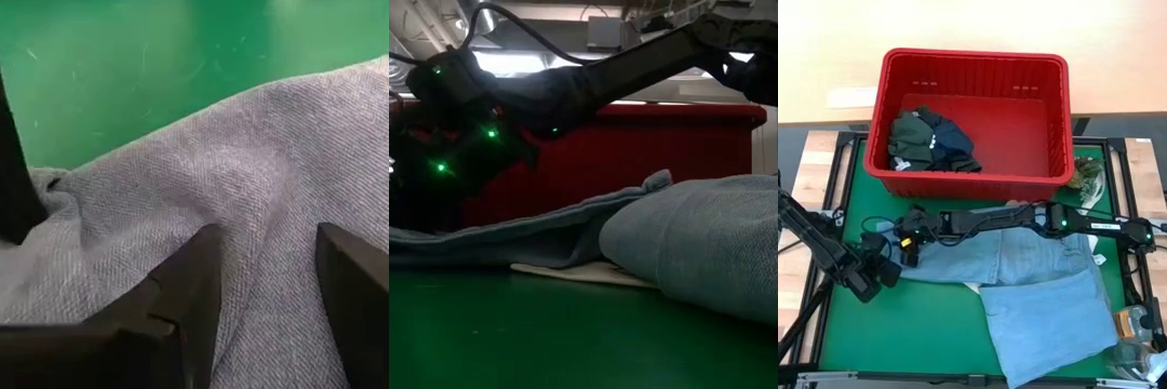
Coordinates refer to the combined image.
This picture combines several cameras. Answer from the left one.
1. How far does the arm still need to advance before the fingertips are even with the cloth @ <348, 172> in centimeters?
1.9 cm forward.
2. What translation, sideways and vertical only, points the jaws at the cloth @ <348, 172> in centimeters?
Adjust 2.7 cm right and 1.7 cm up.
